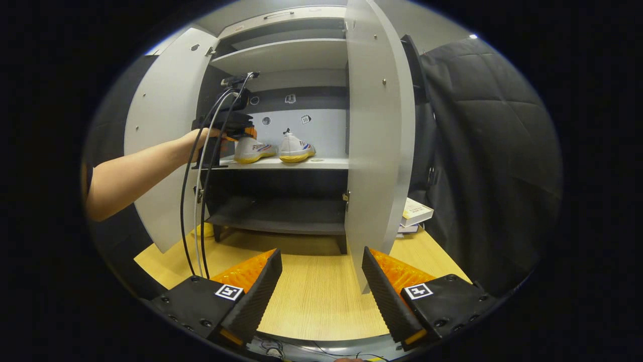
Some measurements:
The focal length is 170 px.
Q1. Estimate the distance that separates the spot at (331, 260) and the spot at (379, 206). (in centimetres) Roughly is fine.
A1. 34

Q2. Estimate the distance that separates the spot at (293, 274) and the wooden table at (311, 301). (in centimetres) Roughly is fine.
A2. 11

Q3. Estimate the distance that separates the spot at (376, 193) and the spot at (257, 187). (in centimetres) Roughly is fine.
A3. 59

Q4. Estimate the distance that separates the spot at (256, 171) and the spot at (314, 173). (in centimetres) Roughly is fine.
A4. 25

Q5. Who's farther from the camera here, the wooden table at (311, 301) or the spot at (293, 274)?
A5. spot at (293, 274)

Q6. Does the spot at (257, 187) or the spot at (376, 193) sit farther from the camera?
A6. spot at (257, 187)

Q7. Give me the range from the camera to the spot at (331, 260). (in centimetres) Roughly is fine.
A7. 44

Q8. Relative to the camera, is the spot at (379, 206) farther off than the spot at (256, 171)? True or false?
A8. false

